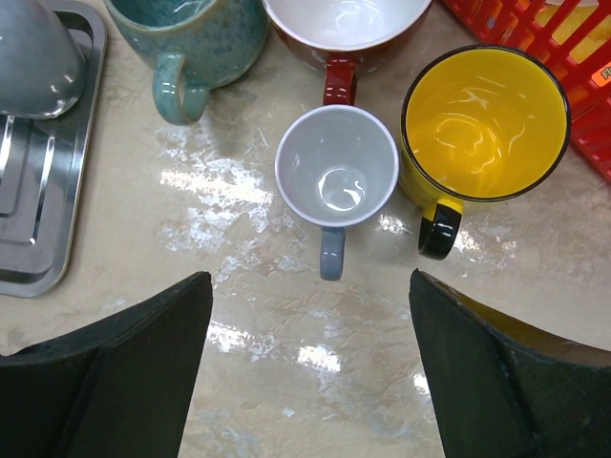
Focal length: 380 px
- camera to the spot at (394,46) distance pls
A rough figure will do. Reply in plain English.
- Around 218 mm.
- Distance of the spot at (335,340) from the lens? A rough figure will do. Reply in plain English.
- 287 mm or so.
- Nearer to camera: the spot at (404,248), or the spot at (449,221)? Reply in plain English.
- The spot at (449,221), by the look of it.
